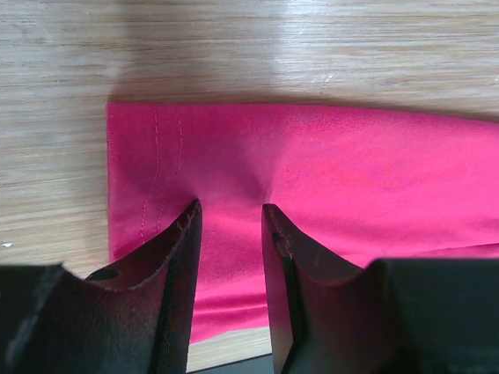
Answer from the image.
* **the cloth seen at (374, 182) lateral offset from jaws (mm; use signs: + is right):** 66
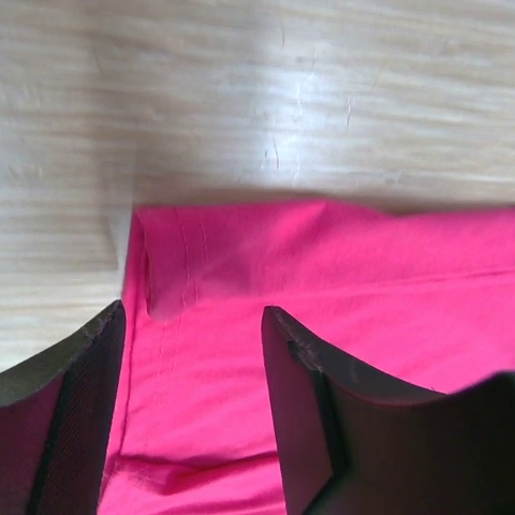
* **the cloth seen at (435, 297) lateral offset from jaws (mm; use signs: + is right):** 114
